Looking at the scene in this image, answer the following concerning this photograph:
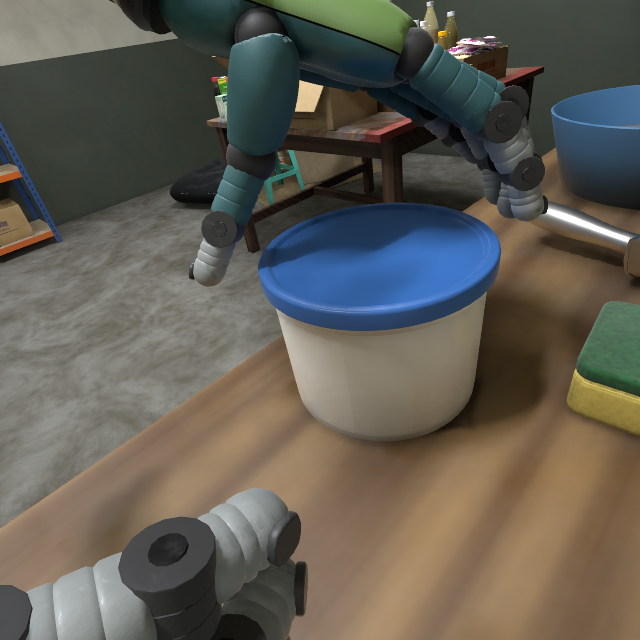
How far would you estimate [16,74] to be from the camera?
9.644 feet

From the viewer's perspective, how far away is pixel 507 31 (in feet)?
9.048

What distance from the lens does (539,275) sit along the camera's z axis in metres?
0.320

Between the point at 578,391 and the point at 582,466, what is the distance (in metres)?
0.035

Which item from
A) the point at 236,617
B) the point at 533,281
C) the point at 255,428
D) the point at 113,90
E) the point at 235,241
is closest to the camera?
the point at 236,617

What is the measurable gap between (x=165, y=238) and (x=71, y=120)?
137.7 cm

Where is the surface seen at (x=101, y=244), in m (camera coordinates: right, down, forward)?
(-1.517, -0.524, 2.927)

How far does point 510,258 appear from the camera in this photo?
346 mm

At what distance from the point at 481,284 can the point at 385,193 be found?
1.465 metres

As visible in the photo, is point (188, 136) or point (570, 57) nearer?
point (570, 57)

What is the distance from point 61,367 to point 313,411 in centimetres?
191.1

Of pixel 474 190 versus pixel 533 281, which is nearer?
pixel 533 281

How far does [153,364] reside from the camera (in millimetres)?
1716

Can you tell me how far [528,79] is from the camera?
1.987 meters

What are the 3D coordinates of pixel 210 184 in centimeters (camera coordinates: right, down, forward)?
(-80.4, -99.5, 309.8)

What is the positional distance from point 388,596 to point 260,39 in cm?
21.1

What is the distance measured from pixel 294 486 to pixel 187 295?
6.792ft

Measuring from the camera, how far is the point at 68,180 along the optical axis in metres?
3.365

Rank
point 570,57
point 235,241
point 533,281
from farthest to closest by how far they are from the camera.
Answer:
1. point 570,57
2. point 533,281
3. point 235,241

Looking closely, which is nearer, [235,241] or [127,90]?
[235,241]

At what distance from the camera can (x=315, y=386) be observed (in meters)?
0.210

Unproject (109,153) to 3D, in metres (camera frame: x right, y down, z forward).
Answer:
(-1.753, -1.386, 3.511)

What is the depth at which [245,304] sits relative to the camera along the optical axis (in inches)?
78.72
